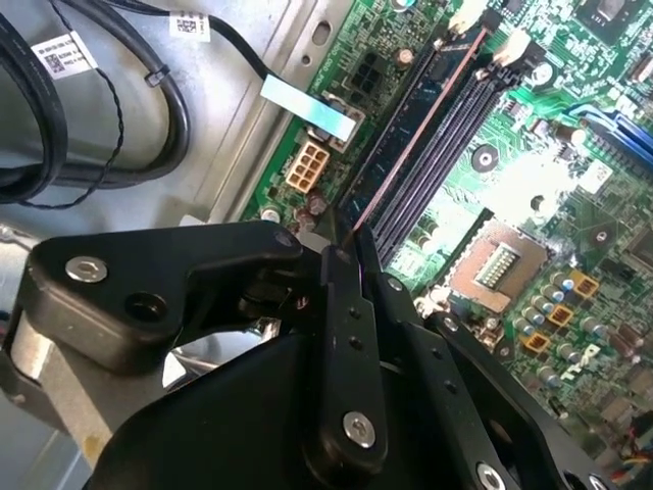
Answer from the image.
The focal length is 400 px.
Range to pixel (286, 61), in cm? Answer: 16.3 cm
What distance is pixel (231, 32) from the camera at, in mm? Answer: 149 mm
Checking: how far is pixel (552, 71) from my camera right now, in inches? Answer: 6.4 in
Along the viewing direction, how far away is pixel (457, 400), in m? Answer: 0.079 m
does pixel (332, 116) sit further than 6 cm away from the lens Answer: yes
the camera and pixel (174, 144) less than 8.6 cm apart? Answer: no
